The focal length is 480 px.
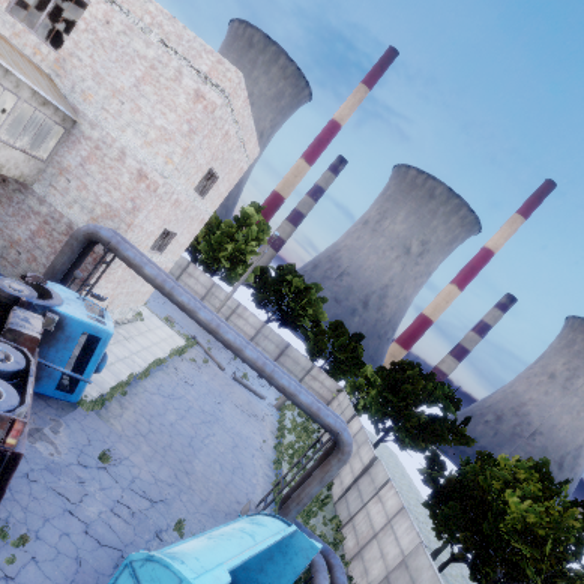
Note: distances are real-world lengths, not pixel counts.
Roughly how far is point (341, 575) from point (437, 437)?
1707cm

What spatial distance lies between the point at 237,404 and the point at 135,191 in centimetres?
1592

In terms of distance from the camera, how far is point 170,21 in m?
18.1

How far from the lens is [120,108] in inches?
714

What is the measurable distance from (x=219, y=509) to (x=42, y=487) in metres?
7.35

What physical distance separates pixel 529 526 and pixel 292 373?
2826 centimetres

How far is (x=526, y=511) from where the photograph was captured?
18.7 meters

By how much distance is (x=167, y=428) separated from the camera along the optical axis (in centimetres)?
1920

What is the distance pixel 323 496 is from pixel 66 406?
1657 centimetres

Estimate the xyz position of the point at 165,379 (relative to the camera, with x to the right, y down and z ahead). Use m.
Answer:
(-6.67, 4.60, 24.17)

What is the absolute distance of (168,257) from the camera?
26560mm

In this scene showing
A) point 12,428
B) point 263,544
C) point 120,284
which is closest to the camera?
point 12,428

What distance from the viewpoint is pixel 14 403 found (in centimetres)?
839

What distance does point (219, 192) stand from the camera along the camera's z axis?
26.9m

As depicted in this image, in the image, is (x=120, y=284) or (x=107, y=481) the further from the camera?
(x=120, y=284)

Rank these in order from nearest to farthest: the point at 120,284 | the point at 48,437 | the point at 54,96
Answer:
the point at 48,437, the point at 54,96, the point at 120,284

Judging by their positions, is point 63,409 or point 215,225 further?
point 215,225

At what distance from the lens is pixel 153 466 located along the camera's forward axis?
1580 centimetres

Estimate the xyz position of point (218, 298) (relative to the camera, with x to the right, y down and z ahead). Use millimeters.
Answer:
(-6847, 685, 43229)

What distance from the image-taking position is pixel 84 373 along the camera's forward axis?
1426 centimetres

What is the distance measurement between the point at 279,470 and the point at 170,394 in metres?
7.27

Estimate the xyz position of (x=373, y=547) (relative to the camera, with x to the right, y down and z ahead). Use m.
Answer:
(3.38, 10.87, 19.85)

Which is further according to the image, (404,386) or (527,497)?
(404,386)
